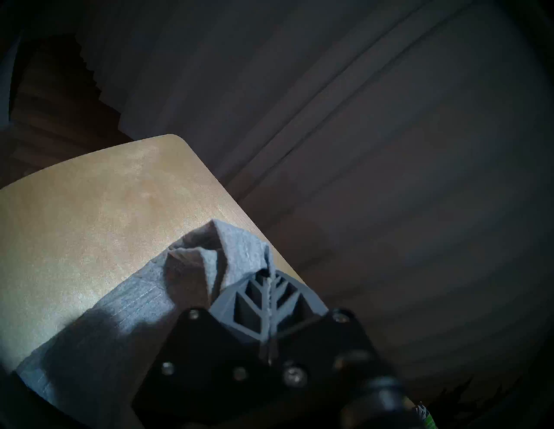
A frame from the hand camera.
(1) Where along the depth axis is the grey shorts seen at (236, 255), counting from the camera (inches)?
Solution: ~5.0 in
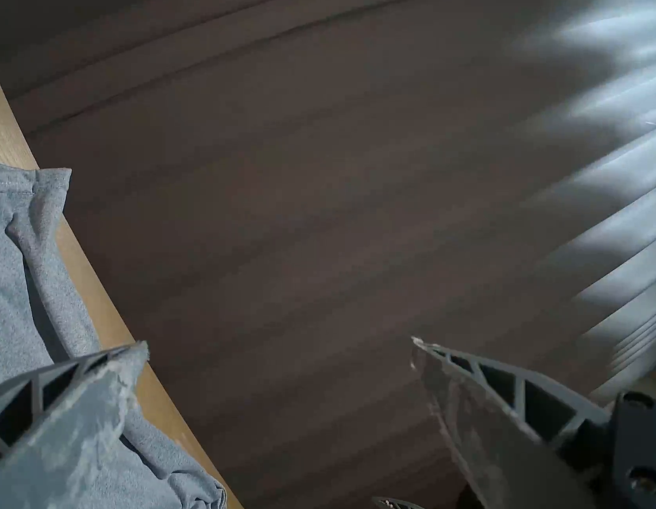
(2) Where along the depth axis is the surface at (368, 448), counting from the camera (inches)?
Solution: ~49.3 in
